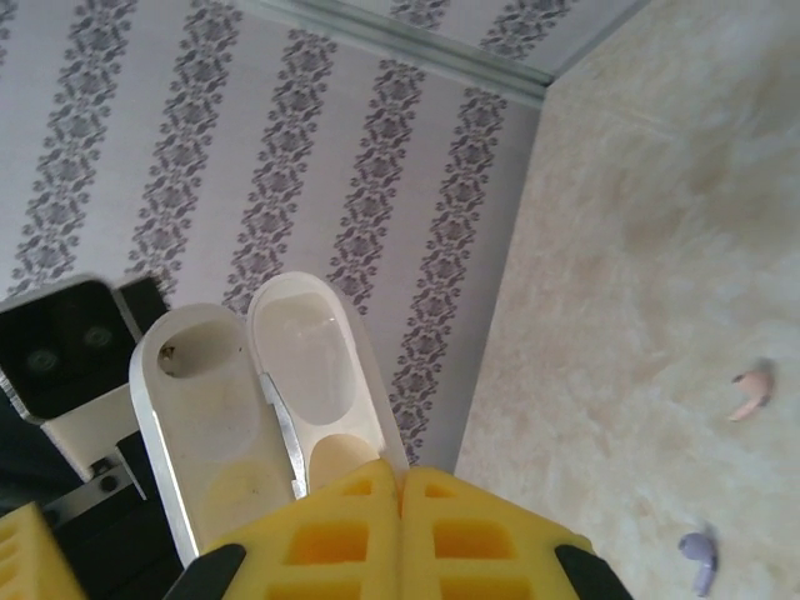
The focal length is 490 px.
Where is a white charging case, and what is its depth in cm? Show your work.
Pixel: (209, 425)
Endpoints: (146, 448), (377, 371)
Size in pixels = sqrt((377 - 146)^2 + (448 - 371)^2) = 243 px
Actual size: about 4.7 cm
Depth = focal length * actual size / size in pixels = 490 * 4.7 / 243 = 9.5 cm
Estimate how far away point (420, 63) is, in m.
0.725
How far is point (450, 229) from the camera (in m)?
0.752
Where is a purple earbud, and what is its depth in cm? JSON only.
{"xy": [698, 546], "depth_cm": 27.4}
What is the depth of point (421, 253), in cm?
74.6
